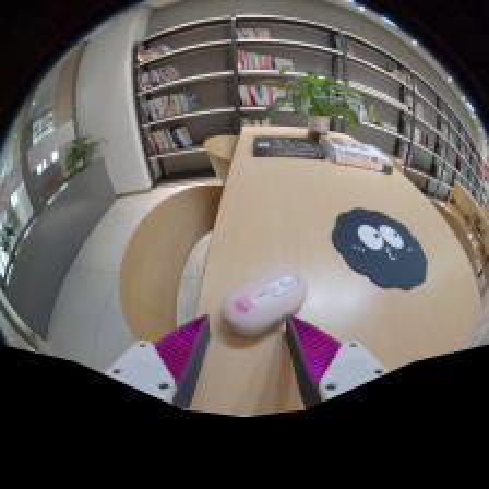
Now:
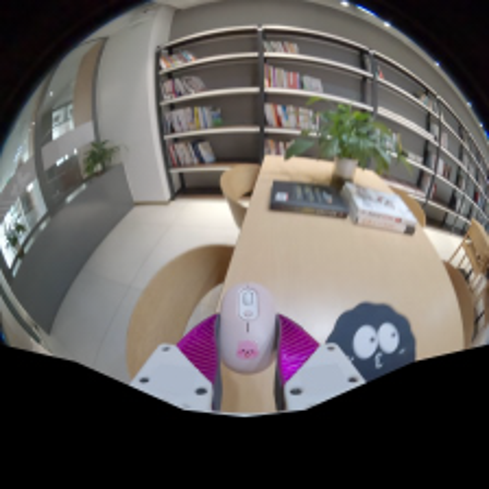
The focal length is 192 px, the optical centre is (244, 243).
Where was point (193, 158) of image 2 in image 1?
[171, 143]
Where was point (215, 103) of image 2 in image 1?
[190, 89]
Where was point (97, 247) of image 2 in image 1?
[83, 243]
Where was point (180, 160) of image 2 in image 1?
[158, 147]
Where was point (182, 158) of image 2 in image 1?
[160, 144]
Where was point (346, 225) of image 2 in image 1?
[325, 165]
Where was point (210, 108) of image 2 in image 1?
[186, 94]
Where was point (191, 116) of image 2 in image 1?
[167, 104]
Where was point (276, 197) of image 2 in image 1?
[258, 145]
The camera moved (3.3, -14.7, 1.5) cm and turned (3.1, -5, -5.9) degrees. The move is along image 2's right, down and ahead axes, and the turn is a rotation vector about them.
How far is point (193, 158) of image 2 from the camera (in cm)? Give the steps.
In image 1: (171, 143)
Lens distortion: too large to triangulate
Depth by eye: about 205.2 cm
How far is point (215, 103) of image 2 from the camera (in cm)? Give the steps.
In image 1: (190, 89)
Lens distortion: too large to triangulate
Depth by eye: about 170.9 cm
